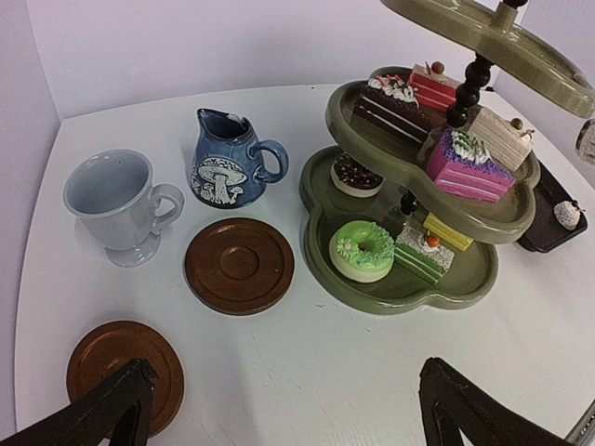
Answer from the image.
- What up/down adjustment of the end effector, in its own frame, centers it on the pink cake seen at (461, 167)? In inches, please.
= 1.2 up
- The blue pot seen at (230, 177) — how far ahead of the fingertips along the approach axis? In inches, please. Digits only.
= 10.3
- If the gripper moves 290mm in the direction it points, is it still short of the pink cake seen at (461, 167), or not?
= Nope.
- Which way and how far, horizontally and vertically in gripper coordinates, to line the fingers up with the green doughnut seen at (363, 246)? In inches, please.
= 3.1 right, then 3.1 down
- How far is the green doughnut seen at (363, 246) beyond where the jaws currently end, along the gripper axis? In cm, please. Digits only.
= 21.7
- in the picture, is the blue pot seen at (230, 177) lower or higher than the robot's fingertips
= Higher.
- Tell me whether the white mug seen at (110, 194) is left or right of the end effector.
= left
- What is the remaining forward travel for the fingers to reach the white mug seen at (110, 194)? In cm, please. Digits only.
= 20.7
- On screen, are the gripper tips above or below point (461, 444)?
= Above.
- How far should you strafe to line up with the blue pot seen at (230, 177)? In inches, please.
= 2.5 left
